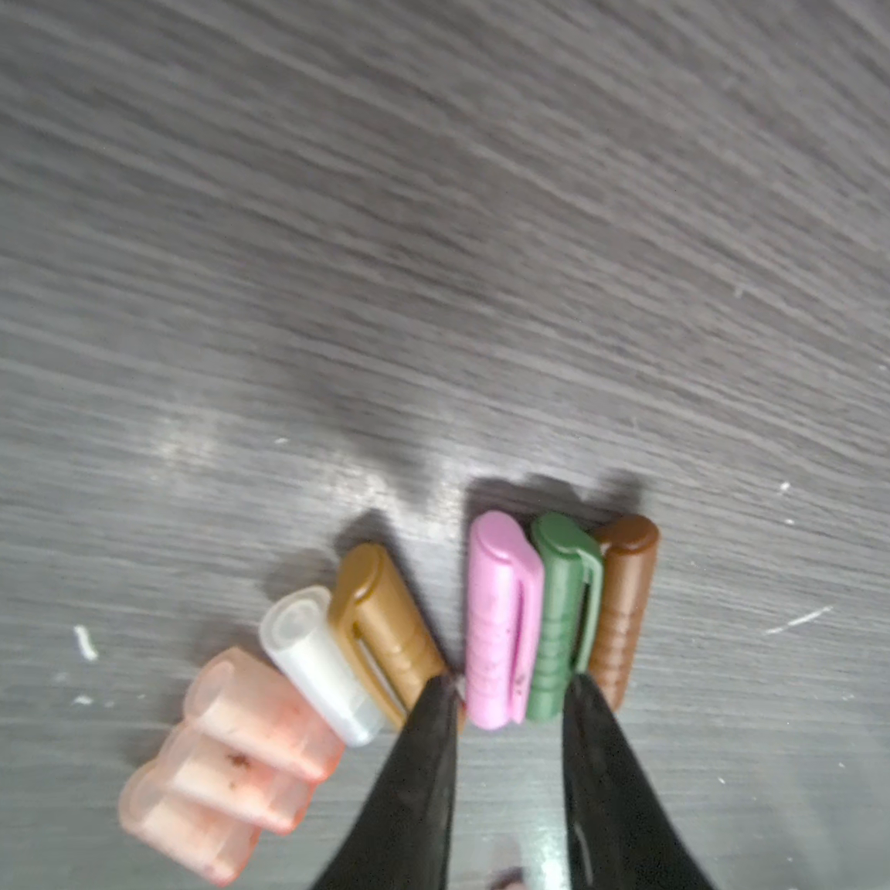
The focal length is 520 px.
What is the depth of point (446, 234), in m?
0.086
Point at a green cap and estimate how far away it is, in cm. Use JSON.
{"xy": [560, 612], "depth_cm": 11.8}
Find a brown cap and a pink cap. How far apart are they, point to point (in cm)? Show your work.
Brown cap: at (625, 605), depth ≈ 12.2 cm
Pink cap: at (497, 621), depth ≈ 11.5 cm
Difference in the image plane ≈ 3.0 cm
Depth difference = 12.2 − 11.5 = 0.7 cm
Total distance = √(difference in the image plane² + depth difference²) = √(3.0² + 0.7²) = 3.1 cm
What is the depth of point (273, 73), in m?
0.071
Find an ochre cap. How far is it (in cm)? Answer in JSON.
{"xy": [381, 621], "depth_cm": 10.8}
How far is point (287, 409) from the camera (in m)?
0.094
